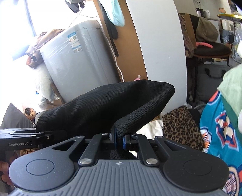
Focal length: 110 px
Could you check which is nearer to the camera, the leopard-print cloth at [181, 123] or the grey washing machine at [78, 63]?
The leopard-print cloth is the nearer one.
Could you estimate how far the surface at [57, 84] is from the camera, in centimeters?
The depth is 86.6 centimeters.
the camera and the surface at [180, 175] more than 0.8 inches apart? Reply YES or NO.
YES
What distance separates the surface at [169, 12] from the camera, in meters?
The depth is 0.373 meters.
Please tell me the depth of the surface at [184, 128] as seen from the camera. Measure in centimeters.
Its depth is about 52.3 centimeters.
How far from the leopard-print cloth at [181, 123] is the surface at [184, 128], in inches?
About 1.4 inches apart.
